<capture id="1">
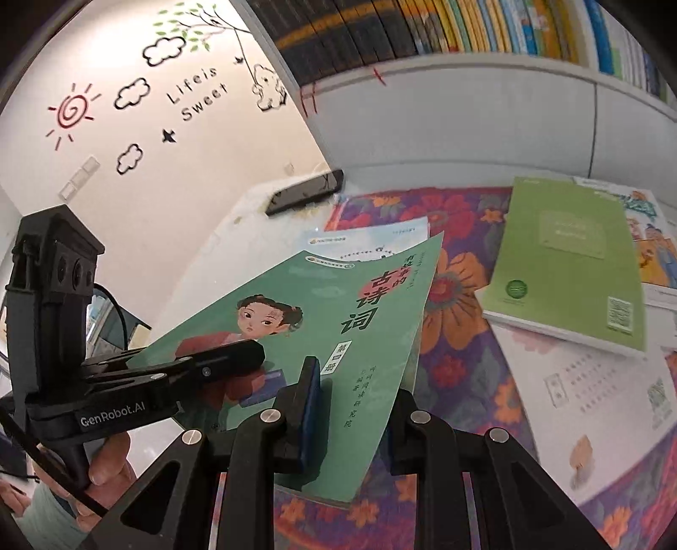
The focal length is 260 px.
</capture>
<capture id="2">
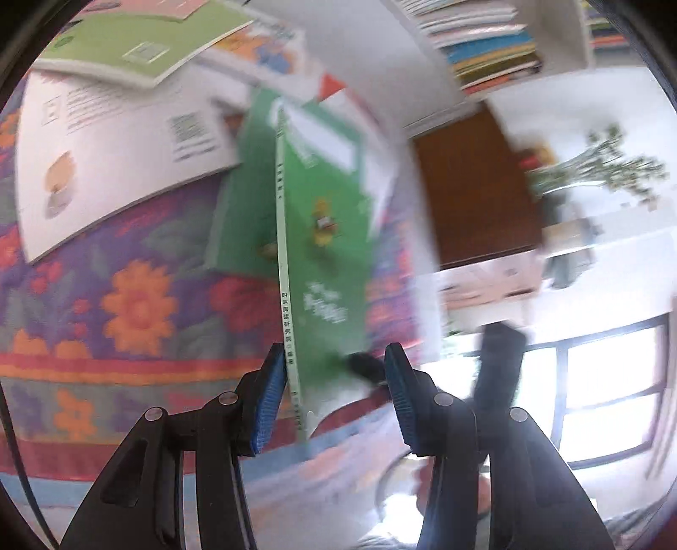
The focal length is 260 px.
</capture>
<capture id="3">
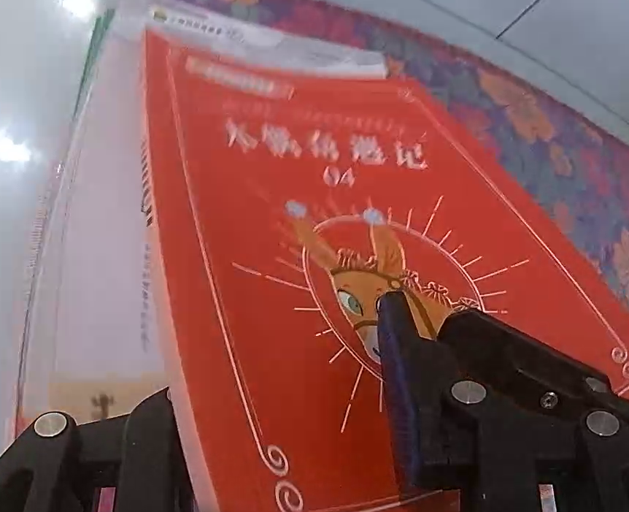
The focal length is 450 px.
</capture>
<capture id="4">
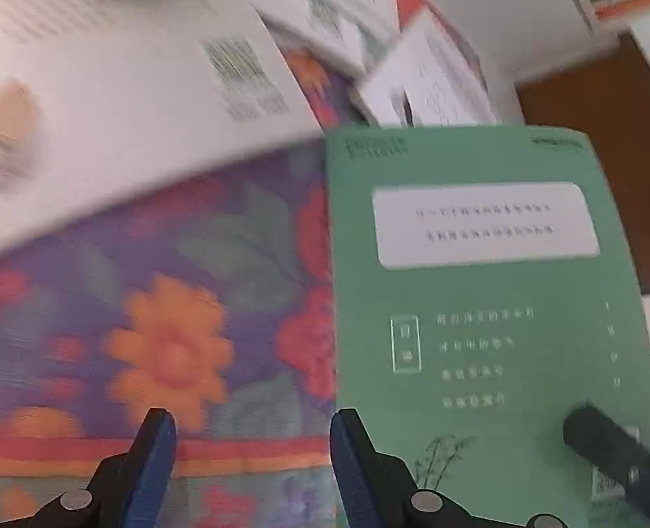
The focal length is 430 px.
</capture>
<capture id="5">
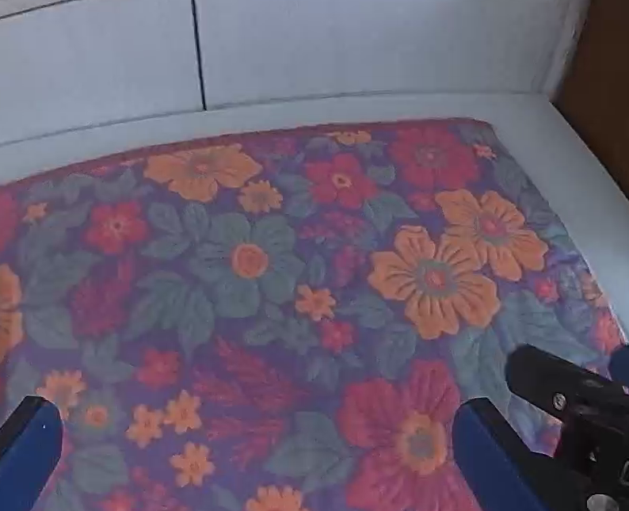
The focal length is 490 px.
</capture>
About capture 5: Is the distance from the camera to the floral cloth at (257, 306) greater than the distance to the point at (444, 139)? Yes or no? no
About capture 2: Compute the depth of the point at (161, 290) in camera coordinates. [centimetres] 13.6 centimeters
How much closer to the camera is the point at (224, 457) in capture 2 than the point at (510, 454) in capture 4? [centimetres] 11.5 centimeters
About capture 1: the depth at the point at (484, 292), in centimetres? 21.4 centimeters
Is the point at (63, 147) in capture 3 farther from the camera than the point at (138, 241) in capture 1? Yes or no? no
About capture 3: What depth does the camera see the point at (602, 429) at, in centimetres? 7.2 centimeters
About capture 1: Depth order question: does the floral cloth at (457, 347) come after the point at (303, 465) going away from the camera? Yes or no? yes
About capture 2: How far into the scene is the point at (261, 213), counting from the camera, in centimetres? 20.2 centimeters
